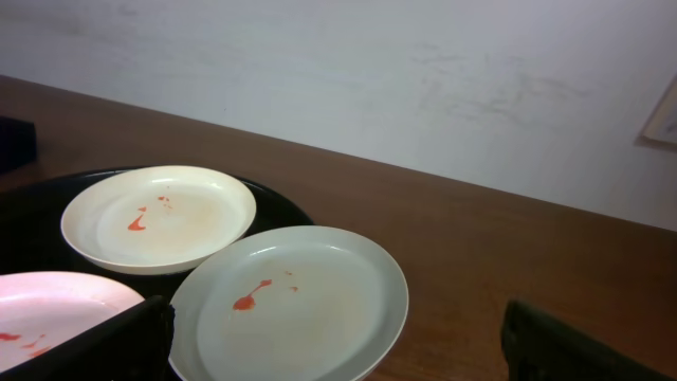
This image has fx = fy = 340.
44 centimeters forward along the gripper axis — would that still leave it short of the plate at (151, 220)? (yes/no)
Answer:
no
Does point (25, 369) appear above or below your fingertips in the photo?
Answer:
In the photo, point (25, 369) is below the fingertips.
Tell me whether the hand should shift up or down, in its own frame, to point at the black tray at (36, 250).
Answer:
You'd move down.
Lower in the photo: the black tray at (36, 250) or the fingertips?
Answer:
In the photo, the fingertips appear lower than the black tray at (36, 250).
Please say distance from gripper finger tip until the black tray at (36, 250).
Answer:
It's 35.9 centimeters.
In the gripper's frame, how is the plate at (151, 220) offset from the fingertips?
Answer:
Go 20.4 centimeters left, 11.6 centimeters down and 25.5 centimeters forward.
